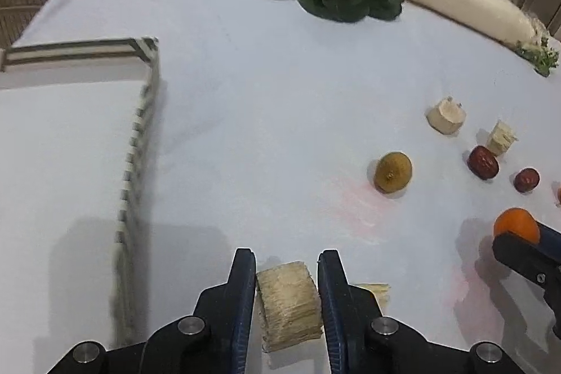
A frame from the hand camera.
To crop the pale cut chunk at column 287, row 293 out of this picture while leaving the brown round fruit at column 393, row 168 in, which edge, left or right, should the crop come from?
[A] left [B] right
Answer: A
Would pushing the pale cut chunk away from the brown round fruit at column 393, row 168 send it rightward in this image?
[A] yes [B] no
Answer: B
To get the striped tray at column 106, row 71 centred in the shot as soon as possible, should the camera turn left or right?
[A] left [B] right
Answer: A
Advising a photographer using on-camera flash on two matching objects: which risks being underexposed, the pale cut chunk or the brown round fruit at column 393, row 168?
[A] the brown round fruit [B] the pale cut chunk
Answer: A
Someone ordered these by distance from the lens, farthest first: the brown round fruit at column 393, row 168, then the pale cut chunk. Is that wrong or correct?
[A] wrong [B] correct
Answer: B
